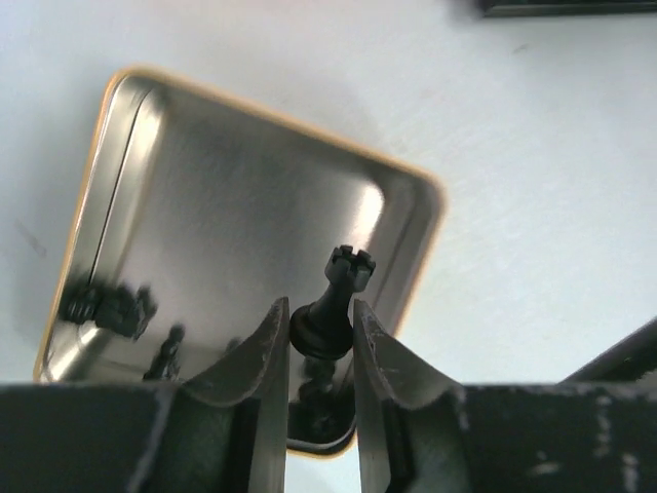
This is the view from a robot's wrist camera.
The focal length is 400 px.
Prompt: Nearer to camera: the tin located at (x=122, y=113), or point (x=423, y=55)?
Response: the tin located at (x=122, y=113)

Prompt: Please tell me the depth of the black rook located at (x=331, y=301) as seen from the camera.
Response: 13.6 cm

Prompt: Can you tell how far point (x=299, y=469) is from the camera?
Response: 30.8 cm

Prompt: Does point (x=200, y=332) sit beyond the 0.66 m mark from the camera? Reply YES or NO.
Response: NO

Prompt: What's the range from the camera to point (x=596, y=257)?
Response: 30.8 cm

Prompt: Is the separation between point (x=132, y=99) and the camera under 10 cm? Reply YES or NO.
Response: NO

